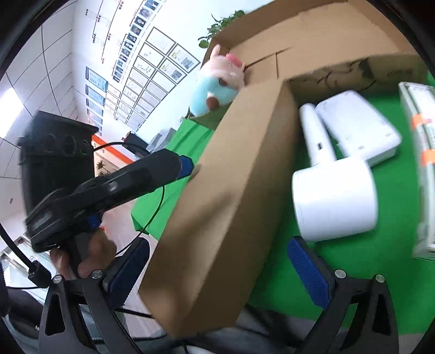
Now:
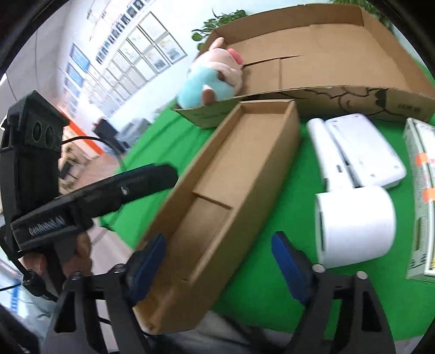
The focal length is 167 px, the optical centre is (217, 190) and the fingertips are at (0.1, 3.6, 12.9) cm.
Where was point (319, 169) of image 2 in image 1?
[307, 150]
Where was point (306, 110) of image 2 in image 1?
[304, 99]
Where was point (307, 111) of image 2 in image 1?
[304, 100]
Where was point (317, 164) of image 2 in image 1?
[306, 146]
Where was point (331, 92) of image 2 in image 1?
[315, 76]
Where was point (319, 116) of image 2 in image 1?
[312, 101]
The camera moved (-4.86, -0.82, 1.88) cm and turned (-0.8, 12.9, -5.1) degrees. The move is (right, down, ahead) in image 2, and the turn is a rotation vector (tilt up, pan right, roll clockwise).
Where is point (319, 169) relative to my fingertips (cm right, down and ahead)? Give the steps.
In image 1: (307, 150)
Lens distortion: large, but it has little effect on this depth
With the camera's turn undone = (307, 150) rotated by (0.8, -12.9, 5.1) degrees = (266, 157)
Disparity in x = 266 − 319 = -53 px
Pixels from centre = 266 − 217 = 49 px
Depth = (focal length × move right − pixels from centre × move ahead) / disparity = (167 × (-4.86) − 49 × 1.88) / (-53) = (-811.62 − 92.12) / (-53) = -903.74 / (-53) = 17.1 cm
Right of the camera ≈ 12.2 cm
Down from the camera ≈ -2.5 cm
From the fingertips = (right, down, depth) − fingertips = (12.2, -2.5, 17.1) − (0.1, 3.6, 12.9) = (12.1, -6.1, 4.2) cm
Between the fingers? no
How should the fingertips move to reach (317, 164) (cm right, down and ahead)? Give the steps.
In image 1: (306, 146)
Lens distortion: large, but it has little effect on this depth
With the camera's turn undone = (306, 146) rotated by (0.8, -12.9, 5.1) degrees = (266, 153)
Disparity in x = 266 − 317 = -51 px
Pixels from centre = 266 − 217 = 49 px
Depth = (focal length × move right − pixels from centre × move ahead) / disparity = (167 × (-4.86) − 49 × 1.88) / (-51) = (-811.62 − 92.12) / (-51) = -903.74 / (-51) = 17.7 cm
Right of the camera ≈ 12.3 cm
Down from the camera ≈ -3.1 cm
From the fingertips = (right, down, depth) − fingertips = (12.3, -3.1, 17.7) − (0.1, 3.6, 12.9) = (12.2, -6.7, 4.8) cm
Between the fingers? no
